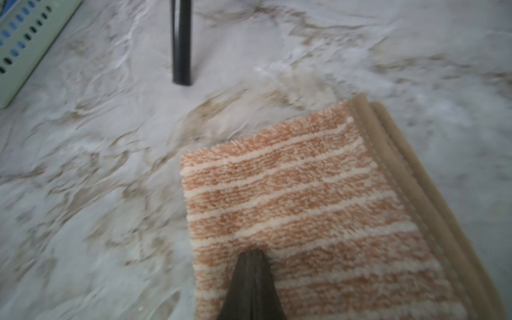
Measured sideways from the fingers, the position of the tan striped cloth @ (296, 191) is 2.5 centimetres to the right.
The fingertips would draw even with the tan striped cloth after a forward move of 2.3 centimetres.
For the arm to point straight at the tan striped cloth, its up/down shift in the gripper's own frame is 2.5 centimetres up.
